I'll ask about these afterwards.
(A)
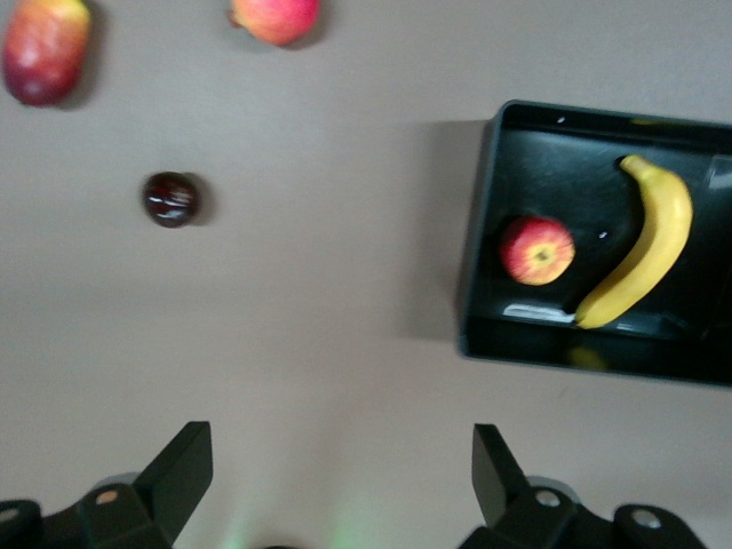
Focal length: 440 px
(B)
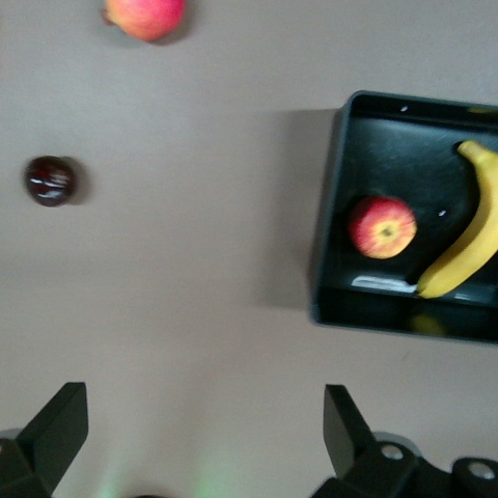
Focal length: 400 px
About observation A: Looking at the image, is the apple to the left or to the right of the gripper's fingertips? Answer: right
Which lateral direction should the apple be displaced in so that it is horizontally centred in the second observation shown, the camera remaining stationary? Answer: left
